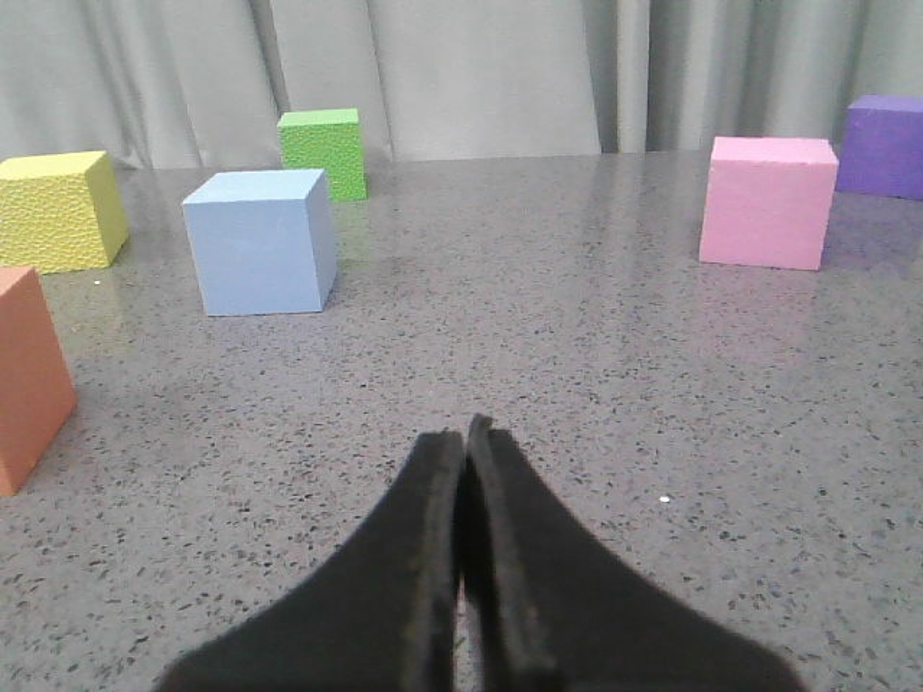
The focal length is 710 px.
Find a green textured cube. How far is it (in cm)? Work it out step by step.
Position in the image: (322, 152)
Edges: (283, 161), (363, 151)
Size in pixels = sqrt((363 - 283)^2 + (161 - 151)^2) = 81 px
True size: about 6.1 cm
Distance = focal length * true size / size in pixels = 710 * 6.1 / 81 = 53.5 cm
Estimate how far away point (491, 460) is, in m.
0.106
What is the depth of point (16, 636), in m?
0.191
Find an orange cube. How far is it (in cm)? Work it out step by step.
Position in the image: (31, 378)
Edges: (38, 273), (38, 463)
Size in pixels = 463 - 273 = 190 px
True size: about 7.2 cm
Distance = focal length * true size / size in pixels = 710 * 7.2 / 190 = 26.9 cm
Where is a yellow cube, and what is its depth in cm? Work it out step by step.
Position in the image: (59, 209)
Edges: (56, 155), (66, 271)
Size in pixels = sqrt((66 - 56)^2 + (271 - 155)^2) = 116 px
True size: about 7.5 cm
Distance = focal length * true size / size in pixels = 710 * 7.5 / 116 = 45.9 cm
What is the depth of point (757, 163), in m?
0.379
